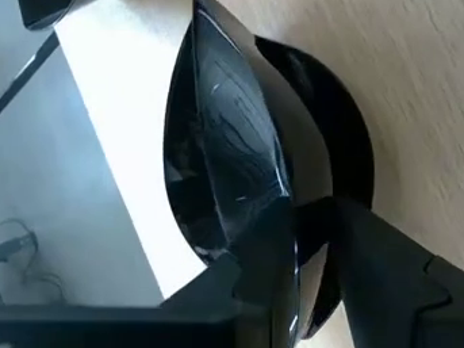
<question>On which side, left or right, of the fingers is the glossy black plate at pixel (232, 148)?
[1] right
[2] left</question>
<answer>2</answer>
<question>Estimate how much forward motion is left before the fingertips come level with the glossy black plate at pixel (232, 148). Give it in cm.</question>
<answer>1.0 centimetres</answer>
